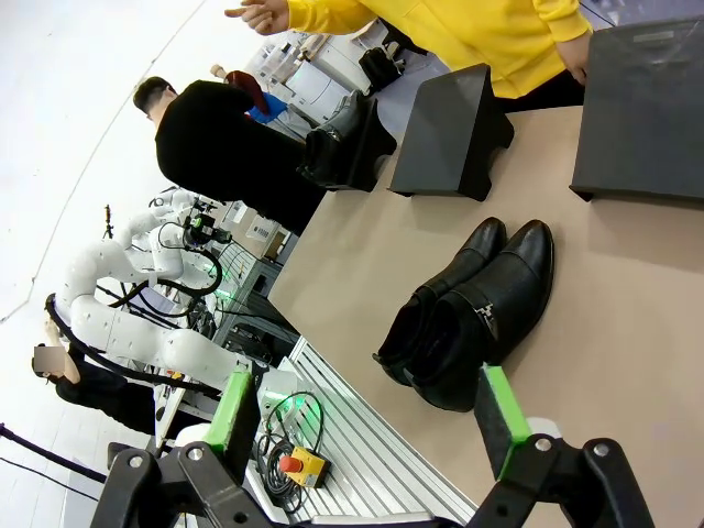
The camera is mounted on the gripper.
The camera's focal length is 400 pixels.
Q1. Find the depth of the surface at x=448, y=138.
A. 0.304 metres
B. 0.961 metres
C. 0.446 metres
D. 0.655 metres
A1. D

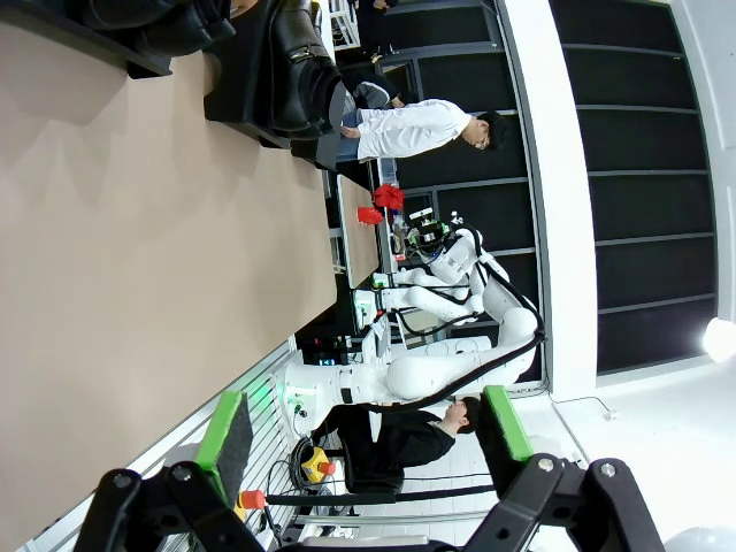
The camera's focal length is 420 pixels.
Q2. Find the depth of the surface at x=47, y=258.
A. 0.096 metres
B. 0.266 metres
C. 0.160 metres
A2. B

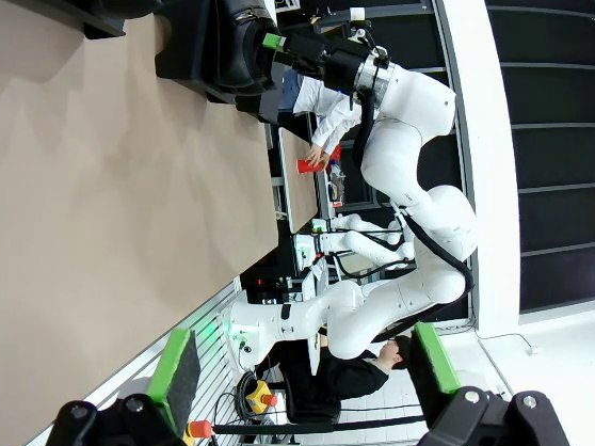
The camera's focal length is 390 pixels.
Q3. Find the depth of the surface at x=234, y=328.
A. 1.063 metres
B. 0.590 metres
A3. A

